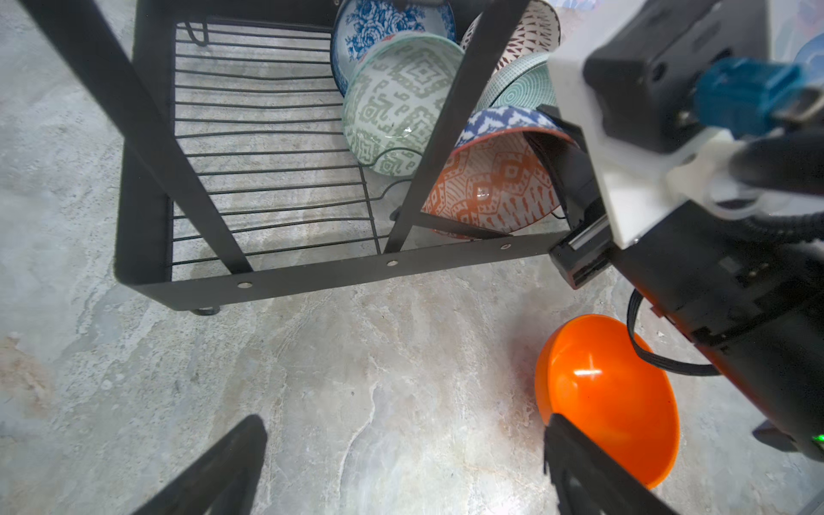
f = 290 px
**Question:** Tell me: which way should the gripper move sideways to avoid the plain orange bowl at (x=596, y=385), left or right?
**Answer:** Left.

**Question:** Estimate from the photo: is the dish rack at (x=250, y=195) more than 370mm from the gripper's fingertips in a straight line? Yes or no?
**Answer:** No.

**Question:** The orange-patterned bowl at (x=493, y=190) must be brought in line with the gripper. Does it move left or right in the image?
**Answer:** Left.

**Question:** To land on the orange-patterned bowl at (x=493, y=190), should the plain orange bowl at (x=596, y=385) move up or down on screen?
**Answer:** Up.

